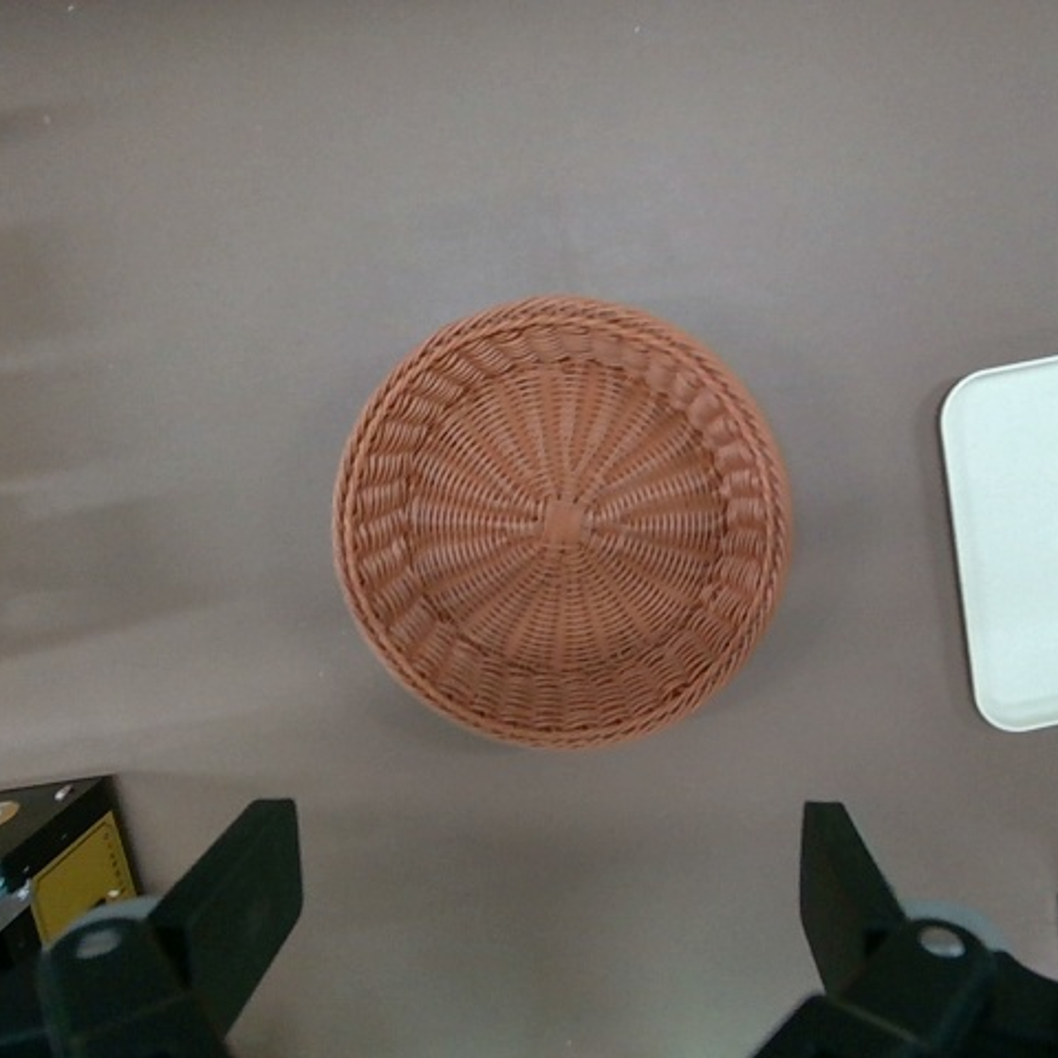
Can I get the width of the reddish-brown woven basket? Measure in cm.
28.7
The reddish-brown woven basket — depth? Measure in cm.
58.5
